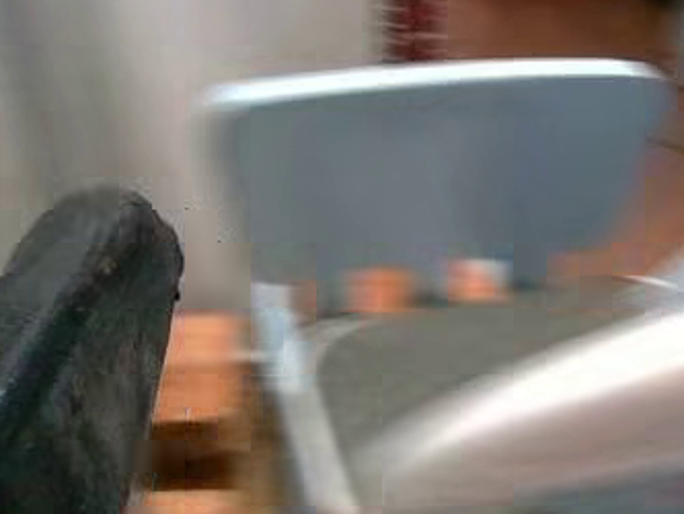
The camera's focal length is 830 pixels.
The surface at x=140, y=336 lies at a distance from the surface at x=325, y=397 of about 23.0 in.
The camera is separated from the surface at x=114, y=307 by 3.2 in.
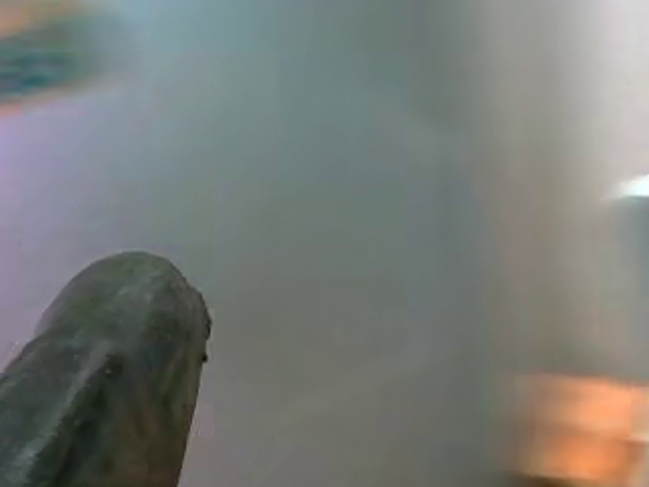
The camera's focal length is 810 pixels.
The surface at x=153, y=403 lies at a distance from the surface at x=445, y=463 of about 32.8 in.
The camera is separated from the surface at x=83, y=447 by 2.7 in.
